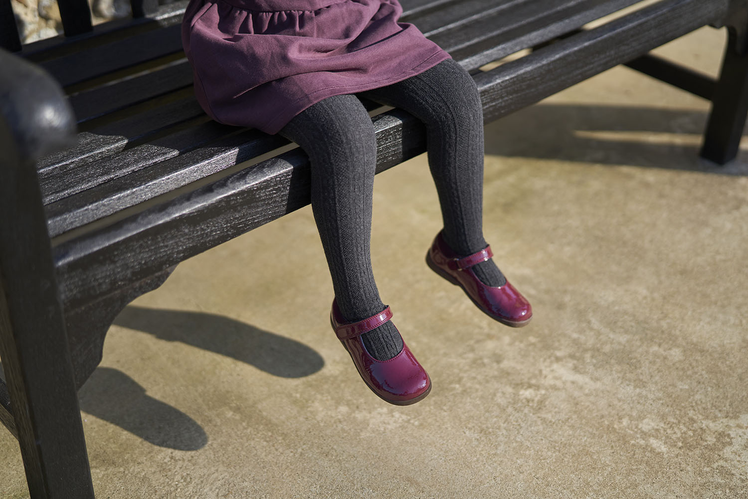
### what is distance of the burgundy patent shoe seen at <382, 373> to the camera
45.8 in

### Can you estimate how wide the burgundy patent shoe seen at <382, 373> actually is?
2.3 in

